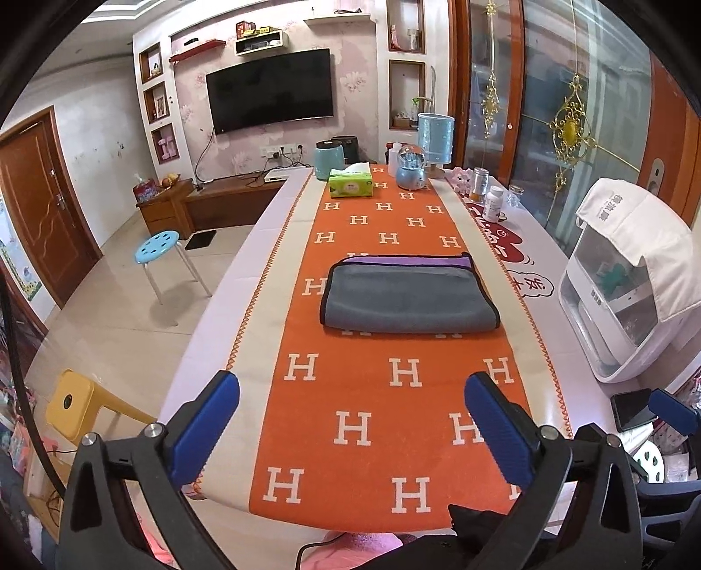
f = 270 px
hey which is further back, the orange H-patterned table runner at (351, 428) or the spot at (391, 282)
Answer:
The spot at (391, 282)
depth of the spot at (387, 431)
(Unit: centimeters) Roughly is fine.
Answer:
31 centimeters
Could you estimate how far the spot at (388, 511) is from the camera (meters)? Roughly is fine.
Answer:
0.23 meters
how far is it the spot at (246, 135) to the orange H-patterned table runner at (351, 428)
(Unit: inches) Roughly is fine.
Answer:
100 inches
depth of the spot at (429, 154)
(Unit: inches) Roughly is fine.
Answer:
34 inches
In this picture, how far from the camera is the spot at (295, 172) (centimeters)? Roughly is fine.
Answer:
104 centimeters
